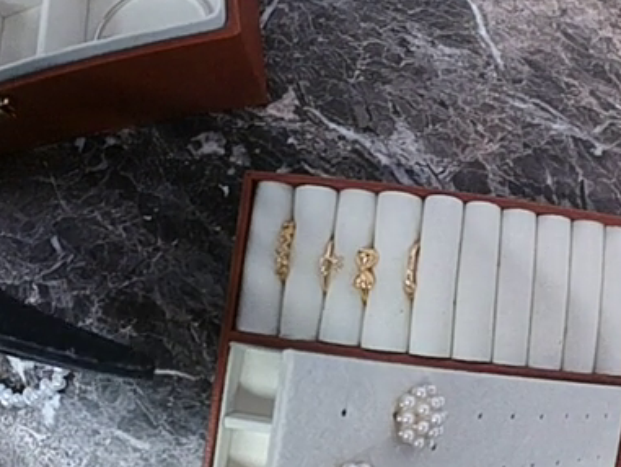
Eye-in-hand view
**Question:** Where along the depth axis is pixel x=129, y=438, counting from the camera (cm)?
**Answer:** approx. 21.2 centimeters

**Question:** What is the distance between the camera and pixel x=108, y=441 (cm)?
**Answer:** approx. 21.2 centimeters

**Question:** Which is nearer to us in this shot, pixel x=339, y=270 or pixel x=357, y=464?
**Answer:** pixel x=357, y=464

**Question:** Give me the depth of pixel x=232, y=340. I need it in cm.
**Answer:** approx. 19.3 centimeters

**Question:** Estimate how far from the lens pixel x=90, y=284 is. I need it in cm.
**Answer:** approx. 22.8 centimeters

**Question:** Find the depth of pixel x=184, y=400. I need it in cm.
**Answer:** approx. 21.3 centimeters

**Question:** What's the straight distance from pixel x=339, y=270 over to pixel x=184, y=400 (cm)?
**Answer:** approx. 8.3 centimeters

